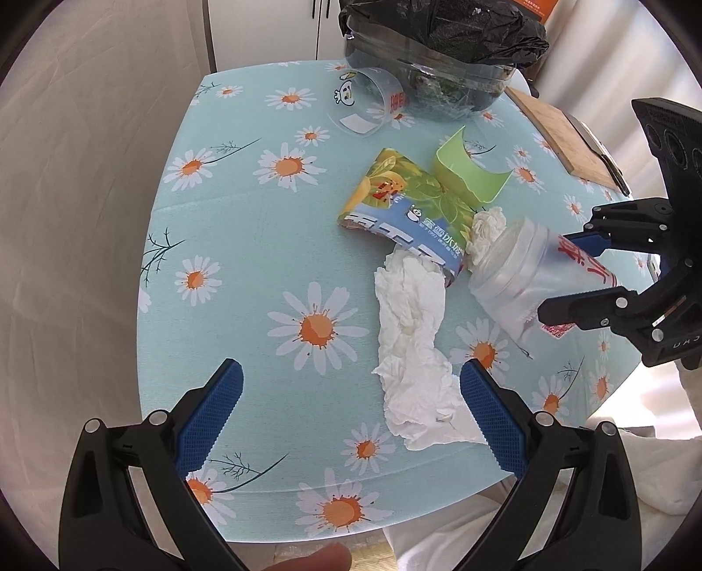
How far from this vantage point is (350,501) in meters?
0.142

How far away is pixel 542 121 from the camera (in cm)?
35.1

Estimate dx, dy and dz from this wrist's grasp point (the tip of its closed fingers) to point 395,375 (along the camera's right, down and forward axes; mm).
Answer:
(27, 19, 24)

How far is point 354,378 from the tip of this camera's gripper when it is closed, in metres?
0.053

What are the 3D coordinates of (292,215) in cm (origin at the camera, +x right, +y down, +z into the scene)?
(-4.8, -5.8, 21.5)

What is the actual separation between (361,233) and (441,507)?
0.753 feet

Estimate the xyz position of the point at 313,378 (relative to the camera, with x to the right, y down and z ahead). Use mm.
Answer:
(-25, 62, 172)

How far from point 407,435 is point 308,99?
14.53 inches

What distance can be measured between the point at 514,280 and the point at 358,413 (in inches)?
5.03

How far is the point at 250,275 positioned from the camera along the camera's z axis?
192mm

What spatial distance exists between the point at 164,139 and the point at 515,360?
851 mm

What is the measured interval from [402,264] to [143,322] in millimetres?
201

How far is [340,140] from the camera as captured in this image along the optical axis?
0.256 m

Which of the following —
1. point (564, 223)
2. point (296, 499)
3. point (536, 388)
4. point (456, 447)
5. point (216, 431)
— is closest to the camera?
point (216, 431)

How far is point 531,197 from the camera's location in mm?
270

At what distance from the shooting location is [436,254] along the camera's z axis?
0.566 ft

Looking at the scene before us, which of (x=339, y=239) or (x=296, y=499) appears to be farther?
(x=339, y=239)

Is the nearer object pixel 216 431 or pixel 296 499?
pixel 216 431

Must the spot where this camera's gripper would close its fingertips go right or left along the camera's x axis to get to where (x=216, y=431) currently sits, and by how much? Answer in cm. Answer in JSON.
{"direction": "left", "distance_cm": 4.8}

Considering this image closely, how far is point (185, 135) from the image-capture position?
241mm

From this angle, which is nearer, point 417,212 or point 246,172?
point 417,212

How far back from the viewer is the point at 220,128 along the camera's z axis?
0.249m

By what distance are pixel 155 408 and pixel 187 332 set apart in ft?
0.216

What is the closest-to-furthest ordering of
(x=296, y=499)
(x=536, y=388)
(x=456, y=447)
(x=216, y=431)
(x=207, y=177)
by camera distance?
(x=216, y=431), (x=296, y=499), (x=456, y=447), (x=536, y=388), (x=207, y=177)

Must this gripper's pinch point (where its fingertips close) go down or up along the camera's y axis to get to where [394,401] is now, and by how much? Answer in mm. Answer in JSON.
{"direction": "down", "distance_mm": 36}

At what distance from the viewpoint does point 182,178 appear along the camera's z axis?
0.218 meters

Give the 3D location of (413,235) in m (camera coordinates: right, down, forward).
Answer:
(0.042, -0.034, 0.175)
